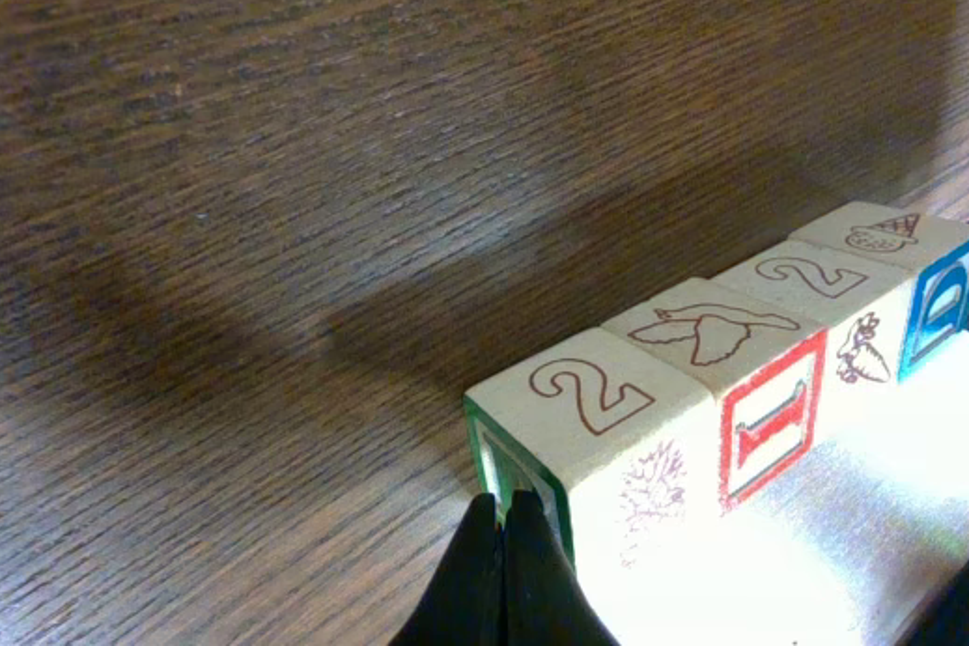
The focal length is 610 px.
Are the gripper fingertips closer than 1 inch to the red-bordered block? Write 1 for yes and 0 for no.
0
